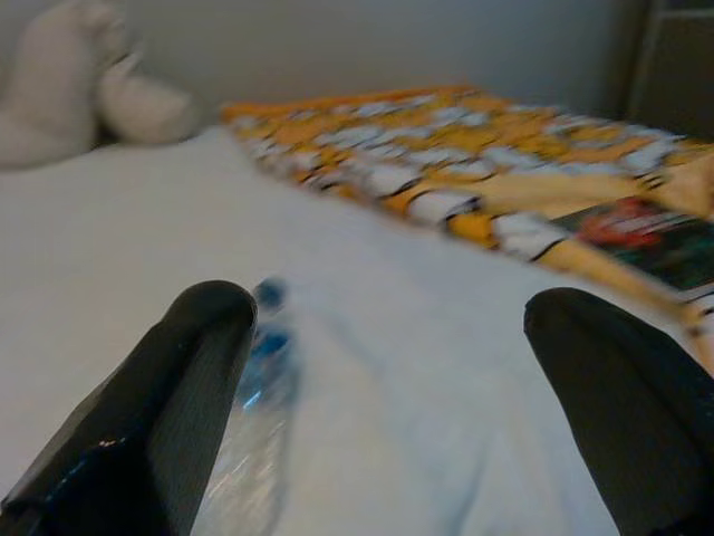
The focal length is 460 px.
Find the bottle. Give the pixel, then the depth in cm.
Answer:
(258, 424), 32.5 cm

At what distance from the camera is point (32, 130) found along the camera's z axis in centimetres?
92.0

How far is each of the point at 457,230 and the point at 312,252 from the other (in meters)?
0.180

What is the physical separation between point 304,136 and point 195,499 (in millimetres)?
960

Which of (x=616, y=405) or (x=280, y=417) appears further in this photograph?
(x=280, y=417)

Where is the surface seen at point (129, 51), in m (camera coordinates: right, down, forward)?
(-0.505, -0.475, 0.992)

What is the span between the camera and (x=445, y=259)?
524 millimetres

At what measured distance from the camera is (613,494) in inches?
3.02

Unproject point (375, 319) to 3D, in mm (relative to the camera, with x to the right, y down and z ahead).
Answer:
(14, 49, 434)

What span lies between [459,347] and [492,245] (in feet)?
0.604

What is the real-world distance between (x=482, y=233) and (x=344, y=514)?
0.364 meters

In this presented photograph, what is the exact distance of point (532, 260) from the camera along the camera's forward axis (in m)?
0.507

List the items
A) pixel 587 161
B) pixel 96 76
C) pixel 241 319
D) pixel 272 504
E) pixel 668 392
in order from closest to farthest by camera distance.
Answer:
1. pixel 668 392
2. pixel 241 319
3. pixel 272 504
4. pixel 587 161
5. pixel 96 76

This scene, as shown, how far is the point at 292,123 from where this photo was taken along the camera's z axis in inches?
42.86

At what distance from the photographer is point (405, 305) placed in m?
0.452

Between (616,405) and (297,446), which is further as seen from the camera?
(297,446)

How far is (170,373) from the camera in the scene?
66 millimetres

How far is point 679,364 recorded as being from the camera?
6.9 centimetres
